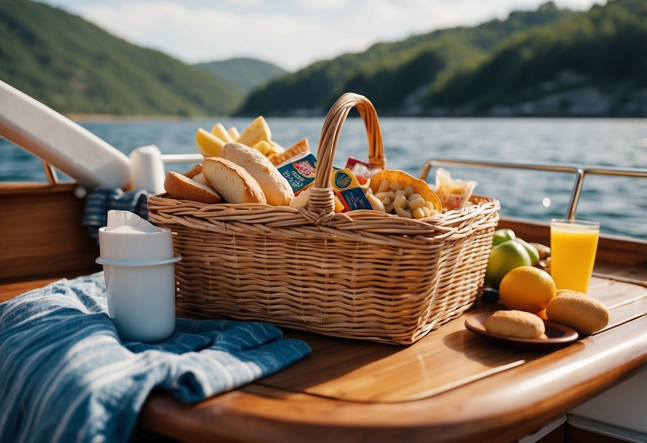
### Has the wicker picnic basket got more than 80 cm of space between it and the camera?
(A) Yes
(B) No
A

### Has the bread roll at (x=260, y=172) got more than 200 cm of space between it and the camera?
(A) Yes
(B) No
B

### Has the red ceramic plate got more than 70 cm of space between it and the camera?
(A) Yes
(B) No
A

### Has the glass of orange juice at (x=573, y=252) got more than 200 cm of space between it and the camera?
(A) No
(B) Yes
A

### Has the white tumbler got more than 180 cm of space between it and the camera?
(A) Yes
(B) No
B

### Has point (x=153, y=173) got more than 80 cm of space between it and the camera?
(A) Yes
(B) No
A

